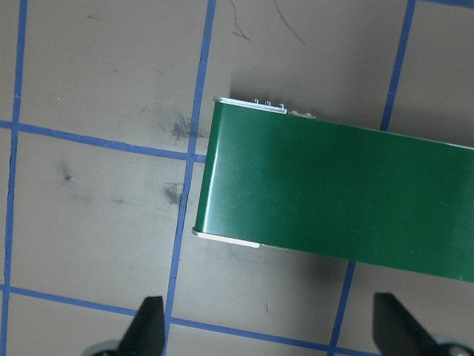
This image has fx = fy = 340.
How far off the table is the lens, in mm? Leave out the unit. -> 457
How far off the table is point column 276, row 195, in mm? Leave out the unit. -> 68
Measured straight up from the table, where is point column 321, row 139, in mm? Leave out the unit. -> 66
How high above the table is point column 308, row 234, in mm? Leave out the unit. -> 69
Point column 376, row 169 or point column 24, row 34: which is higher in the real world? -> point column 376, row 169
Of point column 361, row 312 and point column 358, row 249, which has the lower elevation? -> point column 361, row 312
